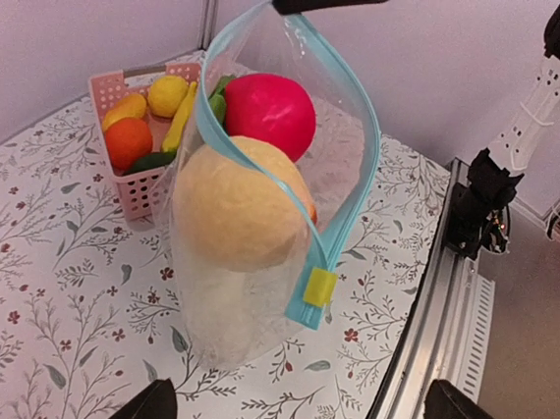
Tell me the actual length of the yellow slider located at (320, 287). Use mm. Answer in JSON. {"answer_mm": 16}
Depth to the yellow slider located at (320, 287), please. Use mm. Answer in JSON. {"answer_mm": 132}
